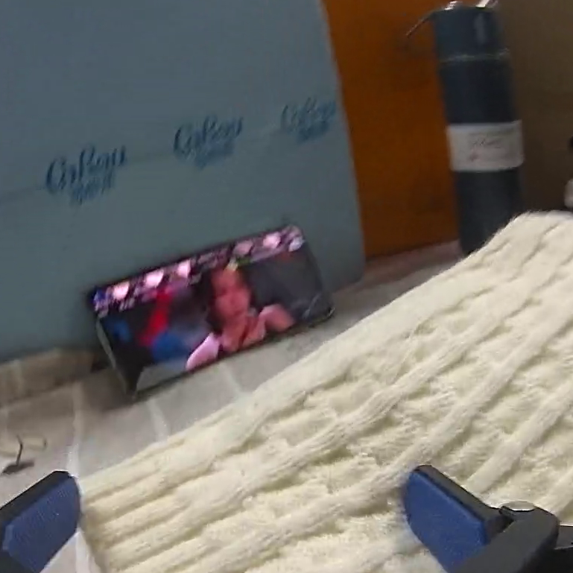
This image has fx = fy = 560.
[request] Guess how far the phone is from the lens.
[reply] 34.6 cm
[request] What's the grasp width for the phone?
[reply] 7.0 cm
